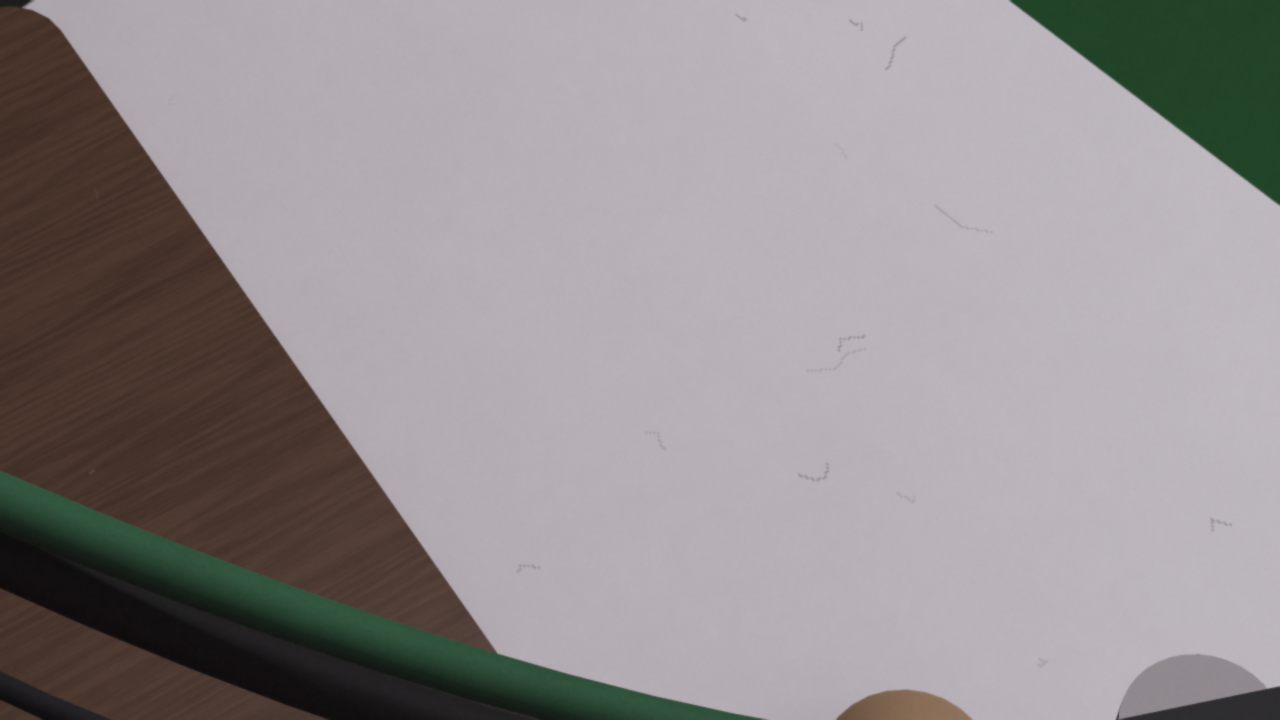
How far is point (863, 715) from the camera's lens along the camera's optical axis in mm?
691

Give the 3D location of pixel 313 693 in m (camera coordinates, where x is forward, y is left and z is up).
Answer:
(0.511, 0.051, -0.052)

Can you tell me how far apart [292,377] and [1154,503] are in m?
0.20

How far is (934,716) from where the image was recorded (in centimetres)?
68.9

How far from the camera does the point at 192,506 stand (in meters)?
0.75

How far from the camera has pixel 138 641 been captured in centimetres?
49.6

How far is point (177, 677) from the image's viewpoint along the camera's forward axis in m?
0.73

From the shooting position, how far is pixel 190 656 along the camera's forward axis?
0.50 m

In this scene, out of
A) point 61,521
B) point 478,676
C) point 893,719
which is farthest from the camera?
point 893,719

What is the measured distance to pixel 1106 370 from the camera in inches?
30.69

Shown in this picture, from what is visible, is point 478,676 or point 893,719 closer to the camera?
point 478,676

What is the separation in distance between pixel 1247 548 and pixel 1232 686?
240 mm

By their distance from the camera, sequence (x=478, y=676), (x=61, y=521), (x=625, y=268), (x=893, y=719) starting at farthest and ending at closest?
(x=625, y=268), (x=893, y=719), (x=478, y=676), (x=61, y=521)

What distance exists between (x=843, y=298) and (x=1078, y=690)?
0.379 ft

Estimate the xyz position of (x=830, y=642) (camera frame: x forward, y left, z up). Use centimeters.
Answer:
(74.0, -4.3, -6.4)

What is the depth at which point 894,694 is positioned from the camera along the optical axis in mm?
696

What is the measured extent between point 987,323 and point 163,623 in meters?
0.33

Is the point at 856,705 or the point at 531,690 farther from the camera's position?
the point at 856,705

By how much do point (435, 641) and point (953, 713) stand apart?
0.21 meters

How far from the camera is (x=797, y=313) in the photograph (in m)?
0.79

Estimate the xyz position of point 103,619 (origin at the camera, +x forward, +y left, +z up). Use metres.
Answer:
(0.491, 0.081, -0.039)

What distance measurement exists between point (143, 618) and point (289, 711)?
0.775ft
